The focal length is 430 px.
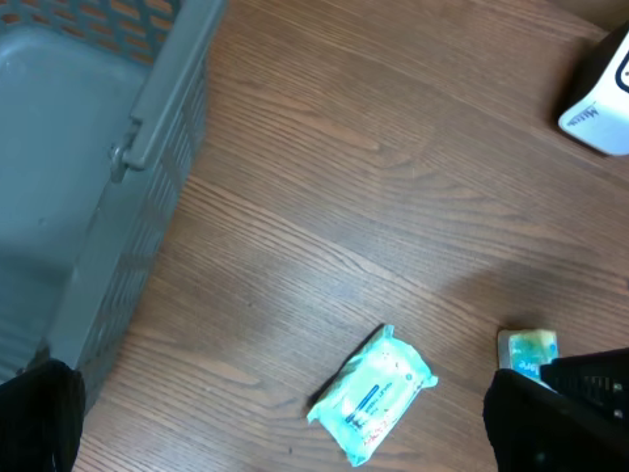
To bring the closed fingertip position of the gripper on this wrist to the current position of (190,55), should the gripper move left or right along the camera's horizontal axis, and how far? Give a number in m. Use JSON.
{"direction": "left", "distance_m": 0.050}

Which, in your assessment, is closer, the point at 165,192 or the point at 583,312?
the point at 165,192

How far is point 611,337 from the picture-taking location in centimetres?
49.5

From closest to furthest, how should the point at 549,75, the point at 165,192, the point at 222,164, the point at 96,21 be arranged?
the point at 165,192
the point at 96,21
the point at 222,164
the point at 549,75

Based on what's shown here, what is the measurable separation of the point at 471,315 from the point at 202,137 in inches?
13.58

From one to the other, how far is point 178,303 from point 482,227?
340 mm

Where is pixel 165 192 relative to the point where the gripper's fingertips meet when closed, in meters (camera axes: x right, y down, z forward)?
(-0.111, -0.069, 0.238)

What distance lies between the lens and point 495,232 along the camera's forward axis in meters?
0.488

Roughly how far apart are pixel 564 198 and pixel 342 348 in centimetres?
30.5

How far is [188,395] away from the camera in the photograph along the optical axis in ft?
1.385

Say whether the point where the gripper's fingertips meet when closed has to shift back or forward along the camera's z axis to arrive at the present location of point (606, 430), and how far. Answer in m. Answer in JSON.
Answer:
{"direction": "back", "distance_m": 0.025}

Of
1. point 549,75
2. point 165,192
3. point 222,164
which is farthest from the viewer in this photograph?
point 549,75

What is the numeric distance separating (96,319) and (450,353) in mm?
375

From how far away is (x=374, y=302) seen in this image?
1.508 feet

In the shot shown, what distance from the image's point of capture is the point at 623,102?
45.0cm

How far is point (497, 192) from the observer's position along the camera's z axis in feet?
1.619

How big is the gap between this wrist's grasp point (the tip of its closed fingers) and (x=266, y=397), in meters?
0.366

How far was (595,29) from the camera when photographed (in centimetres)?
53.3

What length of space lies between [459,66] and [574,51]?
0.145 metres

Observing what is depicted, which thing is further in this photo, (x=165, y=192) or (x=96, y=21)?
(x=96, y=21)

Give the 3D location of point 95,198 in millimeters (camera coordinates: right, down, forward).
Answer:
(-224, -38, 417)

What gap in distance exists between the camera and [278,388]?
436 mm

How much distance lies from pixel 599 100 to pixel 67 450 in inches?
21.03

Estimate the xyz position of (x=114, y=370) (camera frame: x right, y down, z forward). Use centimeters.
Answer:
(-20.2, 13.6, 41.4)

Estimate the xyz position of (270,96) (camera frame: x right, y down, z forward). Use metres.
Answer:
(-0.049, -0.153, 0.466)

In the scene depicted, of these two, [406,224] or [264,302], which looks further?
[406,224]

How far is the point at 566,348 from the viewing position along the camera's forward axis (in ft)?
1.596
